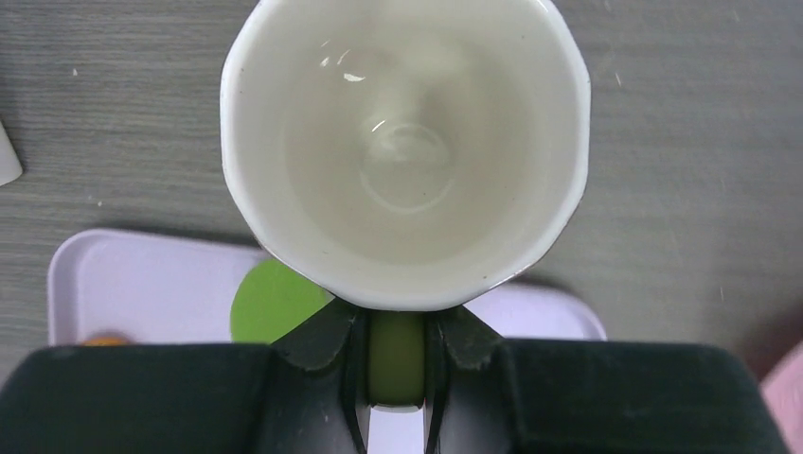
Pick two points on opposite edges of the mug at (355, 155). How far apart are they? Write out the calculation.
Real size ≈ 7.8 cm
Edges: (223, 155), (587, 155)
Size in the image = 587 - 223 = 364 px
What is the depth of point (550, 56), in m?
0.089
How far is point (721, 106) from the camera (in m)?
0.190
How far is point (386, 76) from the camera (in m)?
0.109
